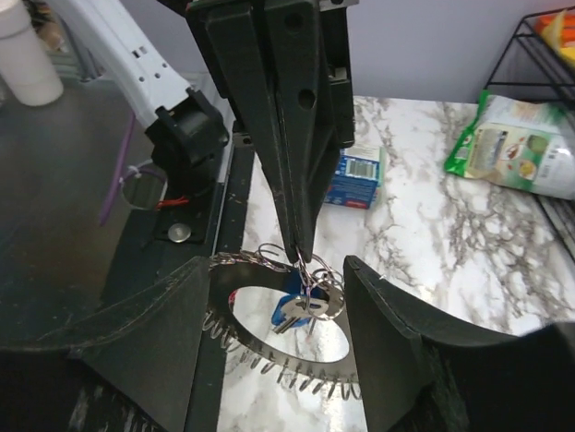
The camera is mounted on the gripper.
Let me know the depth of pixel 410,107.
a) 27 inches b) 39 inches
a) 27 inches
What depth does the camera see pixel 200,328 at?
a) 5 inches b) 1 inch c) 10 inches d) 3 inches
a) 5 inches
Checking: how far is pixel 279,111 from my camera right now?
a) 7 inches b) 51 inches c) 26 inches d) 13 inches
a) 7 inches
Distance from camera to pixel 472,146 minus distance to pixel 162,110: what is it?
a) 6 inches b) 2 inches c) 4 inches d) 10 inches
a) 6 inches
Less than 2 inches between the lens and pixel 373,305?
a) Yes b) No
b) No
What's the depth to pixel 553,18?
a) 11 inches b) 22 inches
b) 22 inches
